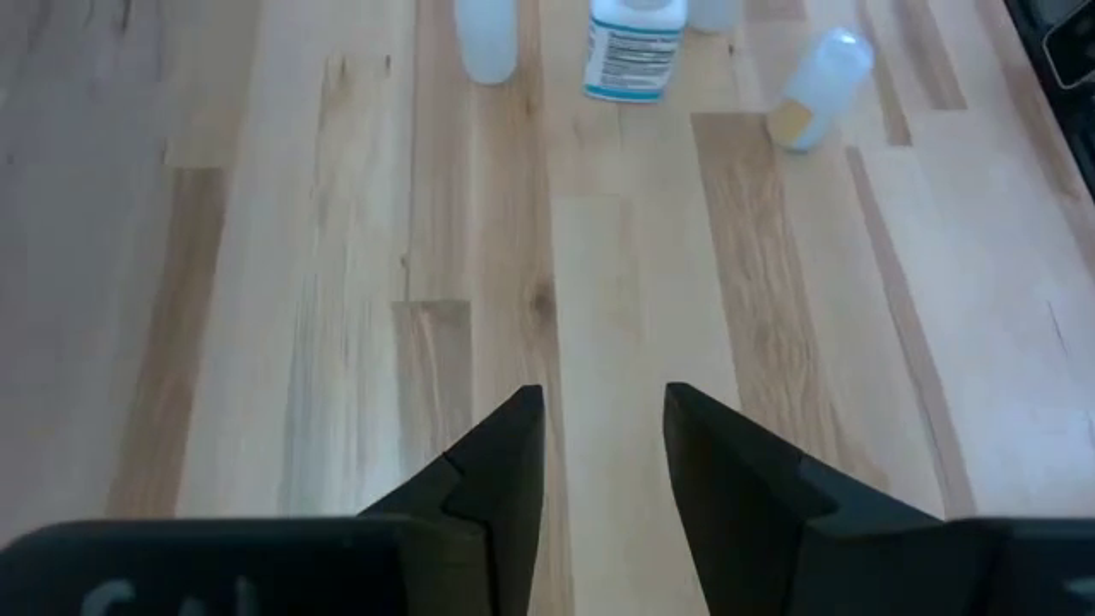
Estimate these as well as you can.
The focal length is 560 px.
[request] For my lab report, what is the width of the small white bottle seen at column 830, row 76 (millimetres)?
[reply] About 32 mm across.
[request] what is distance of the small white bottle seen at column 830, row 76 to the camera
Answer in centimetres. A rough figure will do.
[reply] I'd say 28 cm.
